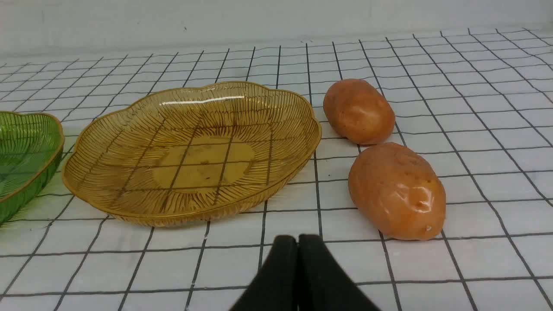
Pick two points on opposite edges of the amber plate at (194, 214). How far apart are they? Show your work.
Real span ~ 24.2 cm
Edges: (62, 174), (321, 135)
Apparent span = sqrt((321 - 62)**2 + (174 - 135)**2) = 262 px
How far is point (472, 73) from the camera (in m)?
0.56
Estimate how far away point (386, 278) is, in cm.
28.5
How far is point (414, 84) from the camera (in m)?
0.55
